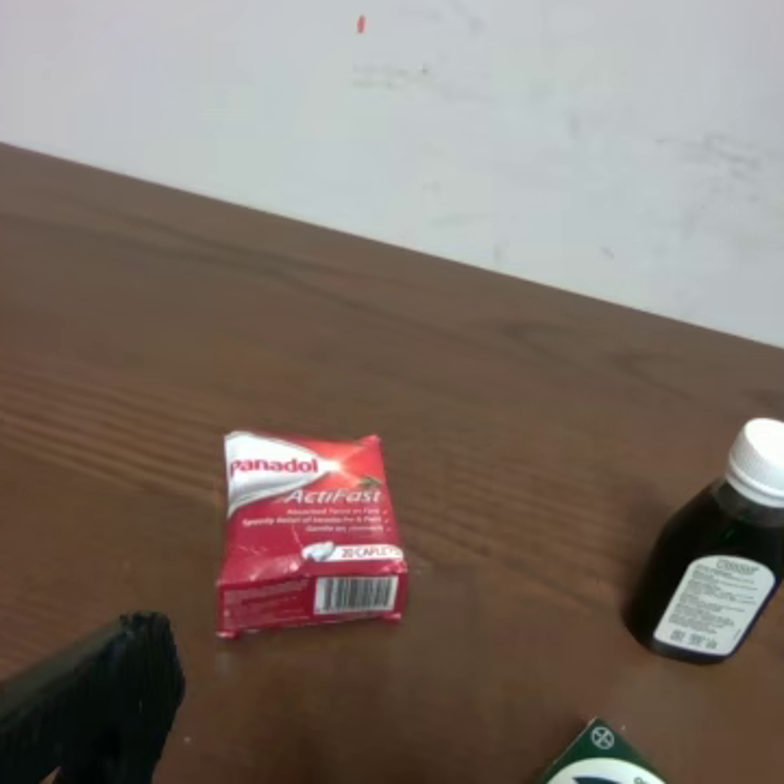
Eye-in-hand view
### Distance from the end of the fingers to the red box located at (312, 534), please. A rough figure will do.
It measures 8 in.

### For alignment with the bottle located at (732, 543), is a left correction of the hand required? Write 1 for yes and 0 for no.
0

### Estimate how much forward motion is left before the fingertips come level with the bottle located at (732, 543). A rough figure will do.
6 in ahead.

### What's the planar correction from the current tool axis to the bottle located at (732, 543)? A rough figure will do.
Aligning the claw with the bottle located at (732, 543) in the gripper's frame takes 4 in to the right and 4 in down.

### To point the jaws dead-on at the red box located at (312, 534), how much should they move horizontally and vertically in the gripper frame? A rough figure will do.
Go 3 in to the left and 4 in down.

